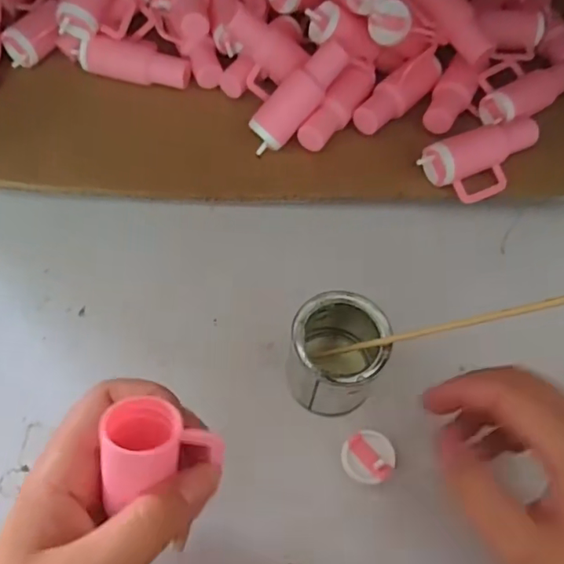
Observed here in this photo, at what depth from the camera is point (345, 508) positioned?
10.95 inches

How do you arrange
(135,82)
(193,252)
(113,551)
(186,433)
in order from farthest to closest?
(135,82)
(193,252)
(186,433)
(113,551)

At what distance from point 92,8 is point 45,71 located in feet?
0.204

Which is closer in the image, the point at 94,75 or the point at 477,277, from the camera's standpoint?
the point at 477,277

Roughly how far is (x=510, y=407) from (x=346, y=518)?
106mm

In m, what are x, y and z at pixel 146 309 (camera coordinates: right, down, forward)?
(-0.088, 0.018, 0.337)

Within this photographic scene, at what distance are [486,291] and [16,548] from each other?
0.306 meters

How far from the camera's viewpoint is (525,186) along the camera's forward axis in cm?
37.4

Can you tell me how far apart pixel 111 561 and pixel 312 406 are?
0.147m

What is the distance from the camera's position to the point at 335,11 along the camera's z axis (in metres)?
0.374

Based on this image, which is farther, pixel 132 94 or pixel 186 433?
pixel 132 94

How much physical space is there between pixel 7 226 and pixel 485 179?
0.334m

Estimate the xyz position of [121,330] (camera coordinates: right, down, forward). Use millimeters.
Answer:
(-103, 31, 331)

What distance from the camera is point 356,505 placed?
278mm

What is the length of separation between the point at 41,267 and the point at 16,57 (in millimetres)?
185

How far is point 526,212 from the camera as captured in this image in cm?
38.1

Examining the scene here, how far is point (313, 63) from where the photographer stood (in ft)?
1.183

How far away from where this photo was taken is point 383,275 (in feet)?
1.163

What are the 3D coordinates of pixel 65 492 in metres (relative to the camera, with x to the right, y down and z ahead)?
(-0.084, 0.082, 0.201)

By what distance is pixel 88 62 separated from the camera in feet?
1.302

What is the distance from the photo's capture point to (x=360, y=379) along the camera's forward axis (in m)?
0.262

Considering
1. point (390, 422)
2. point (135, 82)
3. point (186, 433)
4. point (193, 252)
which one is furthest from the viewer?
point (135, 82)
